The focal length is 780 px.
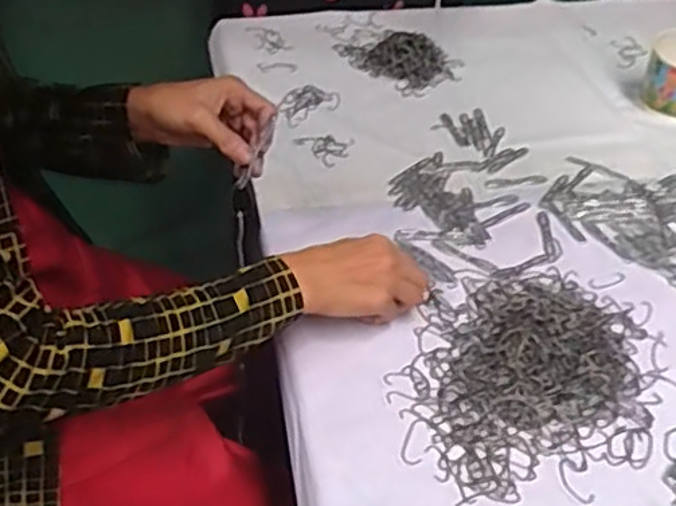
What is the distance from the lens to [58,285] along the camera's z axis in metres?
0.676

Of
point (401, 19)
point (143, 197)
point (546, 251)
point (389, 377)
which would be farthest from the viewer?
point (143, 197)

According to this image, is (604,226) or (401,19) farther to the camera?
(401,19)

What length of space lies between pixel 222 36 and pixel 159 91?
0.486m

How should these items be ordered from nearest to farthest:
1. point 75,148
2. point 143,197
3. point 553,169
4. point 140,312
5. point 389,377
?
point 140,312, point 389,377, point 75,148, point 553,169, point 143,197

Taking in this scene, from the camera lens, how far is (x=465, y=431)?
0.608m

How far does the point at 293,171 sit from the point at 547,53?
1.457 feet

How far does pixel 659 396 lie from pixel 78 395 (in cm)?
45.6

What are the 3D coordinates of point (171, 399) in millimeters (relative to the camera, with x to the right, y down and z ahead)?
(-181, 159, 836)

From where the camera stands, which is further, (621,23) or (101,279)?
(621,23)

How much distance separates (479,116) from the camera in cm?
96.7

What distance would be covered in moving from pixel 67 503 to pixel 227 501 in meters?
0.139

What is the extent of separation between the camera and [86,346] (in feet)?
1.656

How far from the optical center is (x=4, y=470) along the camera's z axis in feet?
2.017

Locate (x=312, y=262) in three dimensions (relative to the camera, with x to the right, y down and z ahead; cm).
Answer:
(-2.1, 0.8, 63.5)

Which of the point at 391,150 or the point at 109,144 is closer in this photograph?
the point at 109,144

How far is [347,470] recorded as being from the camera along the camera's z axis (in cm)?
57.5

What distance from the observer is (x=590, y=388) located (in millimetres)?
642

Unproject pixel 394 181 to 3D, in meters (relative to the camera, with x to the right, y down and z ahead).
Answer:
(0.060, -0.076, 0.853)

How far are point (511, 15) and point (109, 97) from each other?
707 millimetres

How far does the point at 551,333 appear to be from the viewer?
675 millimetres

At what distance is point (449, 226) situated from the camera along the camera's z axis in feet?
2.614

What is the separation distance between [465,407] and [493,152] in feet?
1.245
